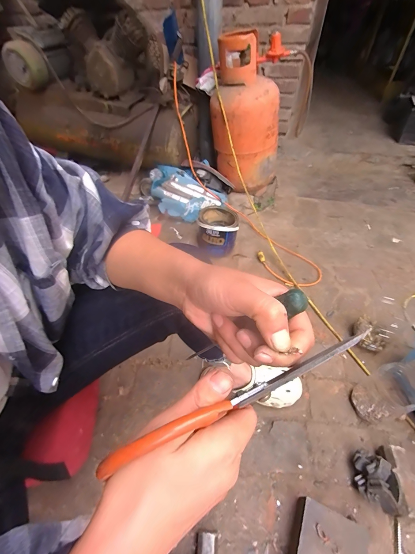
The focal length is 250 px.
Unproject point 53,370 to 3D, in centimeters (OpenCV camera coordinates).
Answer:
(-20.8, 12.6, 34.0)

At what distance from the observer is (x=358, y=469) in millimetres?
549

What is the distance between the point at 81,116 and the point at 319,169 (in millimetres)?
1299

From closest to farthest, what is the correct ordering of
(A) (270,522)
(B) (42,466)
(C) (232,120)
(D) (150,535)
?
(D) (150,535), (B) (42,466), (A) (270,522), (C) (232,120)

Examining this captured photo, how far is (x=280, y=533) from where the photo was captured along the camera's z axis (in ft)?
1.678

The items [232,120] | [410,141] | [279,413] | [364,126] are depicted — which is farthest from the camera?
[364,126]

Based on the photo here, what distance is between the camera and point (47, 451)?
0.442 metres

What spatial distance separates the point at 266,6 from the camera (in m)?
1.147

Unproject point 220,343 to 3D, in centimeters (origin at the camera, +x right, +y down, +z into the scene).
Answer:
(1.1, 5.6, 21.5)

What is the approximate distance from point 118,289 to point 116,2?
1330 mm

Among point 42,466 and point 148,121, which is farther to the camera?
point 148,121

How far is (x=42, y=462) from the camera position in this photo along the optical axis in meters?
0.424

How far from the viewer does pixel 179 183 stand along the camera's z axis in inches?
47.54

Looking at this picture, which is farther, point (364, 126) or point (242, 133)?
point (364, 126)

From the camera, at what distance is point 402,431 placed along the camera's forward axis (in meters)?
0.623

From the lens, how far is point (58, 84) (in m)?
1.202

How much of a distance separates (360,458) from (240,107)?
1.221 metres

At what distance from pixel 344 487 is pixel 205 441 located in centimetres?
60.3

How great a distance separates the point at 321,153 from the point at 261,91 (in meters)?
0.657

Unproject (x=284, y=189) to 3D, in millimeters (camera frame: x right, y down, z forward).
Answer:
(417, -475, 1376)

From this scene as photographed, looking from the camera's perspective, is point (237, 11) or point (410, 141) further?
point (410, 141)

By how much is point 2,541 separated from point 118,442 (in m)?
0.517

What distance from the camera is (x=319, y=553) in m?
0.451
